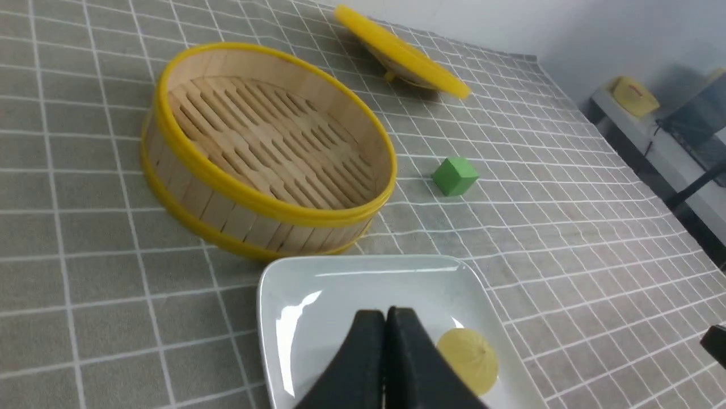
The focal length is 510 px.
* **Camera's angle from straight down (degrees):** 52°
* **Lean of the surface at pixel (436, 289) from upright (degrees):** 69°
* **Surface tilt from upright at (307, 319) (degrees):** 87°
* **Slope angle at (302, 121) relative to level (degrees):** 1°
